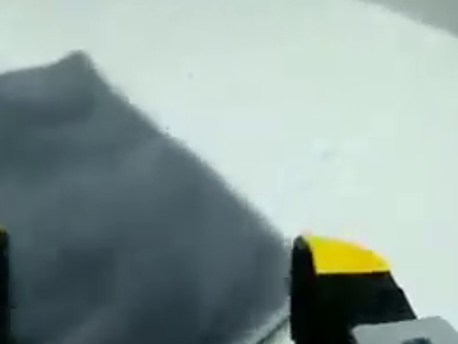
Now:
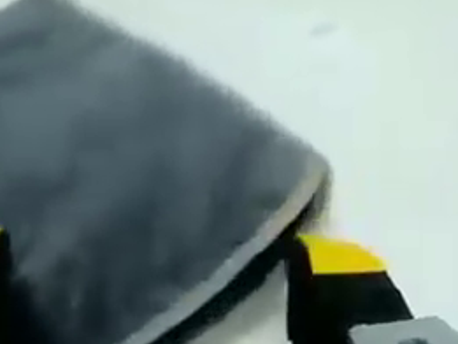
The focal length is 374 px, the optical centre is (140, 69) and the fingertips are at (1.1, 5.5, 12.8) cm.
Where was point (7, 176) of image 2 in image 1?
[26, 245]
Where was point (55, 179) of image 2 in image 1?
[72, 260]
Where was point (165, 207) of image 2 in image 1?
[172, 303]
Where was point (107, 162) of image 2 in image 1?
[122, 252]
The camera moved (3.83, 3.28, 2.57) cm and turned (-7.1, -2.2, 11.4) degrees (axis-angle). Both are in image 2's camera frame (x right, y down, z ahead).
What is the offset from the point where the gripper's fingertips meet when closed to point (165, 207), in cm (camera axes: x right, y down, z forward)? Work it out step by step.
Match in image 1: (172, 303)
Lens distortion: too large to triangulate
Estimated depth ≈ 14.6 cm
Right of the camera ≈ 1.0 cm
Down from the camera ≈ 5.7 cm
From the fingertips = (right, down, depth) − fingertips = (1.0, 5.7, 14.6) − (1.1, 5.5, 12.8) = (-0.1, 0.2, 1.8) cm
Between the fingers? no
